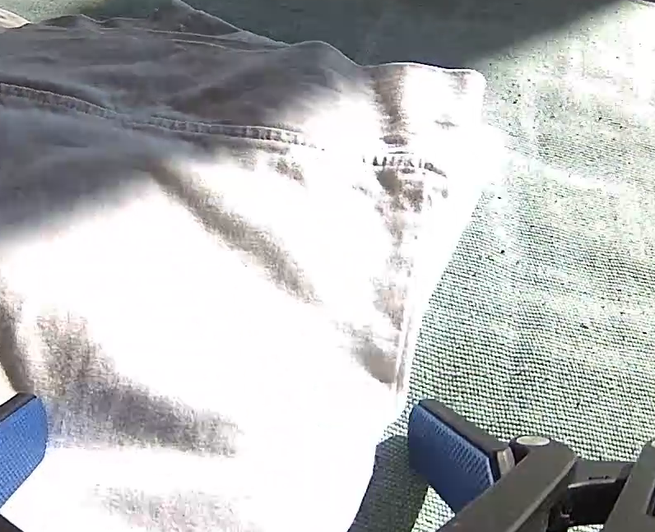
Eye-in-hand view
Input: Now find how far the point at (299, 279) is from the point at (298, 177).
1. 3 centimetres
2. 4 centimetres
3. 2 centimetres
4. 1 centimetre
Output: 2. 4 centimetres
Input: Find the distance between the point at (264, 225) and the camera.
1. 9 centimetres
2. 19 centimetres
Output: 2. 19 centimetres
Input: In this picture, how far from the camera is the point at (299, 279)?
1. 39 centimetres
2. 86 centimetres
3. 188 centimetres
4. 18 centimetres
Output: 4. 18 centimetres
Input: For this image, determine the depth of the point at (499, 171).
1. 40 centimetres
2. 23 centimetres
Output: 2. 23 centimetres
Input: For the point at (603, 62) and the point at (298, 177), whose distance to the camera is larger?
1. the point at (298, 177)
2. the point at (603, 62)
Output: 2. the point at (603, 62)
